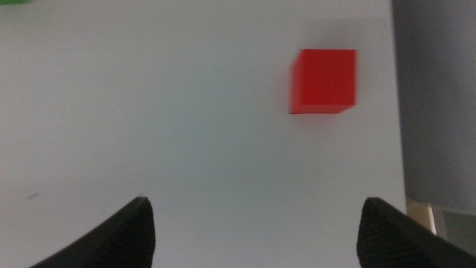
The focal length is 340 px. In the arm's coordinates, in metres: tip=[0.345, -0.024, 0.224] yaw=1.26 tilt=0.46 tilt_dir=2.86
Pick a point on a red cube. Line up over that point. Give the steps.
Red cube: at (323, 88)
Where the gripper would land: (247, 189)
Offset right in the picture ≈ 0.064 m
Offset up in the picture ≈ 0.090 m
Picture right, in the arm's axes = (cos(yaw), sin(yaw)) = (cos(1.26), sin(1.26)) = (0.306, 0.952)
Picture up, in the arm's axes = (-sin(yaw), cos(yaw)) = (-0.952, 0.306)
Move = offset right × picture right + offset up × picture up = 0.064 × (0.306, 0.952) + 0.090 × (-0.952, 0.306) = (-0.066, 0.088) m
Target = tip + move = (0.345, -0.024) + (-0.066, 0.088) = (0.279, 0.064) m
Distance to move = √((-0.066)² + 0.088²) = 0.110 m
Lined up before the move (within 0.02 m)? 0.110 ≥ 0.02, so no
